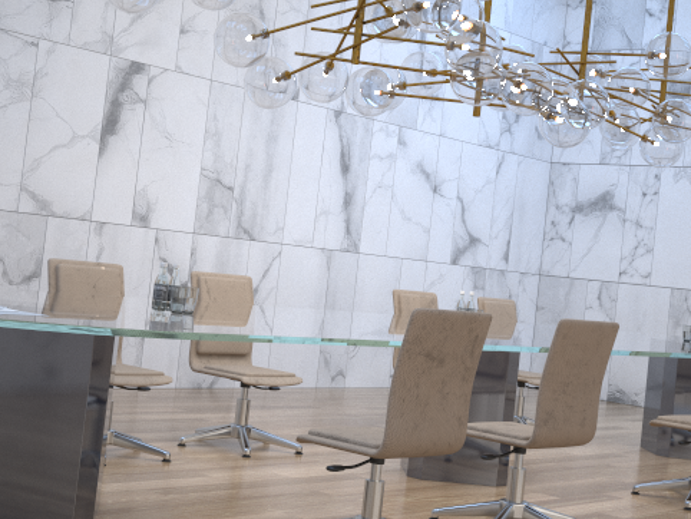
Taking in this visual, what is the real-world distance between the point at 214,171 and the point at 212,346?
3086 mm

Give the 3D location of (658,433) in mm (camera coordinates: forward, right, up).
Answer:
(9140, 2264, -1258)

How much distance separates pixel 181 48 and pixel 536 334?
412 cm

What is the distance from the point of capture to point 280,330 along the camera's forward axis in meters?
5.13

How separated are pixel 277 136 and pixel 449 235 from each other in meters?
2.60

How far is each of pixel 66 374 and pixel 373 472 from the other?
4.12ft

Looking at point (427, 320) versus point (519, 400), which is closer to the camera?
point (427, 320)

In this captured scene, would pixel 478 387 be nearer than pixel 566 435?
No

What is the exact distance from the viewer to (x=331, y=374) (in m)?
11.6

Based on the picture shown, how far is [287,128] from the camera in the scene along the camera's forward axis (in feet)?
36.1

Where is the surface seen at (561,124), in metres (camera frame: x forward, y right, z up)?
(6.64, 1.14, 0.72)

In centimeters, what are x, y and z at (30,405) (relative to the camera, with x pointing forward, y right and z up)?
(495, -120, -55)

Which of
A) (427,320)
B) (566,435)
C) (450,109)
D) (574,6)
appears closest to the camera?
(427,320)

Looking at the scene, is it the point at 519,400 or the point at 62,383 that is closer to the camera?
the point at 62,383

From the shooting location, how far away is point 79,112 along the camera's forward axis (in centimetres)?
943

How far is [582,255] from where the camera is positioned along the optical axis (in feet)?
44.7

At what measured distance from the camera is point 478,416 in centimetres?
702

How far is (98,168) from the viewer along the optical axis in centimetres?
960

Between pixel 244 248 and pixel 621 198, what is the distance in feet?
15.2

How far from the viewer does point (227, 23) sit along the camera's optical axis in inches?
252

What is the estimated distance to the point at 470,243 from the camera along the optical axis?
13.0 m

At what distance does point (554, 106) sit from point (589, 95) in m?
0.41

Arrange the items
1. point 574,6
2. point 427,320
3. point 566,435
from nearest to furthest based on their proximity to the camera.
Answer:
point 427,320 < point 566,435 < point 574,6
